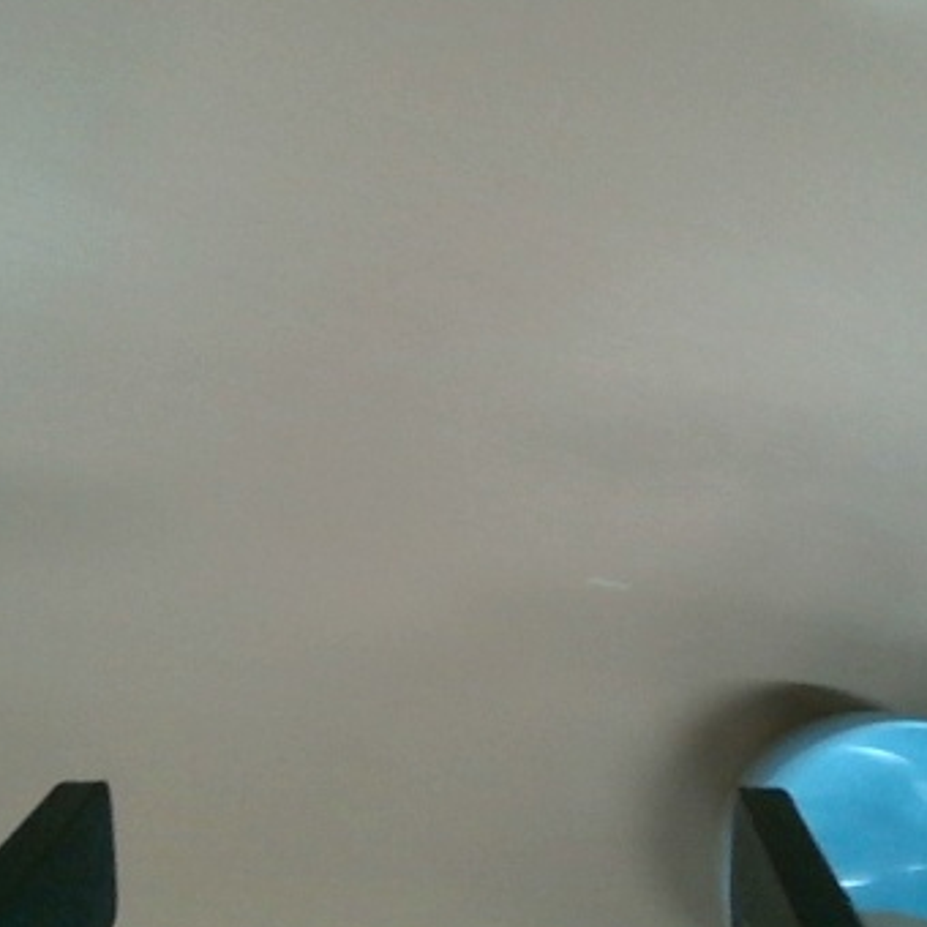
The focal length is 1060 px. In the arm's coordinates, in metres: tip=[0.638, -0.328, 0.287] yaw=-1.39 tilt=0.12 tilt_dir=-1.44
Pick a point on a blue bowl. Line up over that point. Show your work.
Blue bowl: at (925, 819)
Where the gripper would land: (383, 536)
Offset right in the image ≈ 0.232 m
Offset up in the image ≈ -0.132 m
Image right, in the arm's axes = (cos(yaw), sin(yaw)) = (cos(-1.39), sin(-1.39)) = (0.180, -0.984)
Image up, in the arm's axes = (-sin(yaw), cos(yaw)) = (0.984, 0.180)
Move = offset right · image right + offset up · image up = 0.232 · (0.180, -0.984) + (-0.132) · (0.984, 0.180) = (-0.088, -0.252) m
Target = tip + move = (0.638, -0.328) + (-0.088, -0.252) = (0.550, -0.580) m
Length of the move = √((-0.088)² + (-0.252)²) = 0.267 m
Lined up already (within 0.02 m)? 0.267 ≥ 0.02, so no
